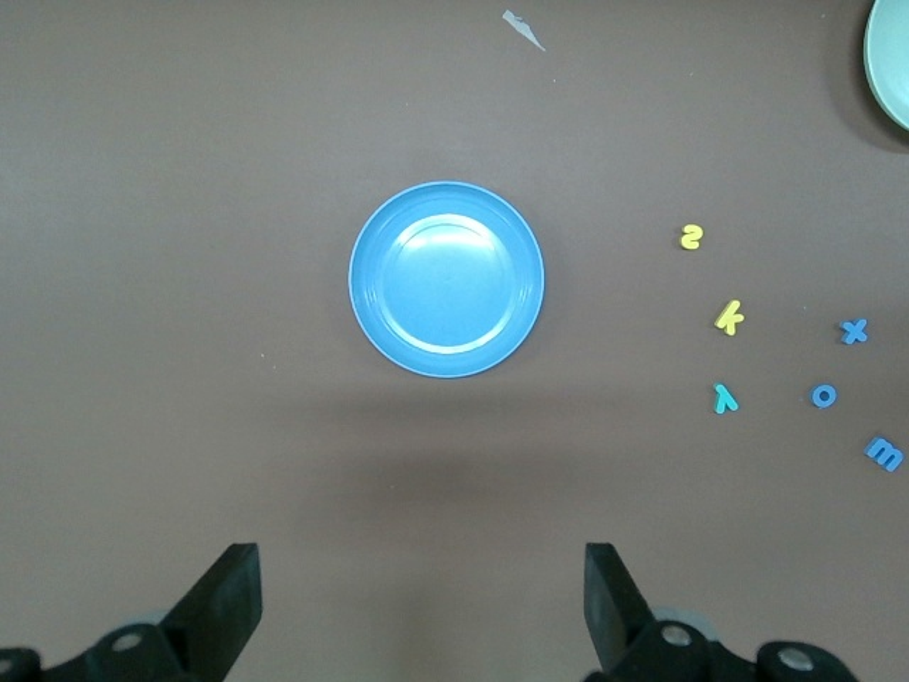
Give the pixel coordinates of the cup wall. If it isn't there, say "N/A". N/A
